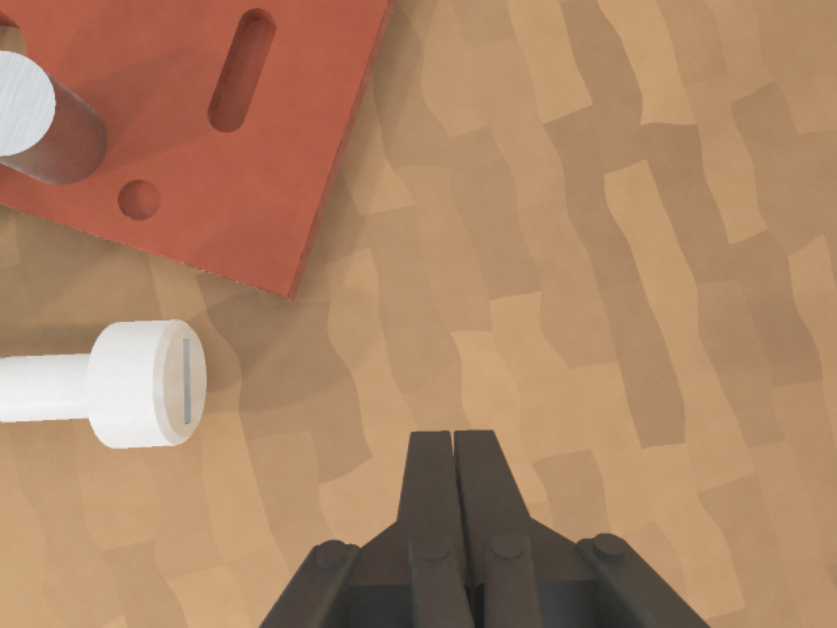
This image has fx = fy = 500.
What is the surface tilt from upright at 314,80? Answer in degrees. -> 90°
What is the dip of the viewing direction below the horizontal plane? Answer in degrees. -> 85°
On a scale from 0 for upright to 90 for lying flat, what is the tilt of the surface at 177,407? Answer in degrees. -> 4°
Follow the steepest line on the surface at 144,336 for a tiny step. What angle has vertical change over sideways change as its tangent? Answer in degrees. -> 49°
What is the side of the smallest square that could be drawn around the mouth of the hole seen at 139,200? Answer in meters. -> 0.014 m
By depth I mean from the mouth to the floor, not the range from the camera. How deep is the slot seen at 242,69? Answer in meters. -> 0.006 m
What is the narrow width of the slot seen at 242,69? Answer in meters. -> 0.012 m
